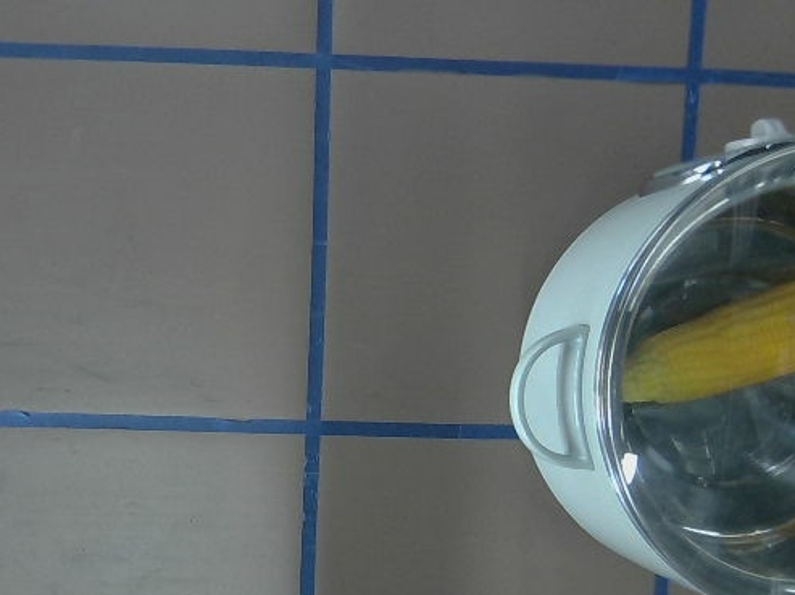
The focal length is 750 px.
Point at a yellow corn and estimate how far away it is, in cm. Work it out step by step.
Position in the image: (747, 342)
Edge pixels: (708, 314), (733, 389)
Size in the image = √((733 − 708)² + (389 − 314)²) = 79 px
Physical size ≈ 4.4 cm
Distance from the camera = focal length × physical size / size in the image = 750 × 4.4 / 79 = 41.8 cm
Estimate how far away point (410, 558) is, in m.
0.50
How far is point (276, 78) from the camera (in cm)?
48.3
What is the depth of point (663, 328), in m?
0.43
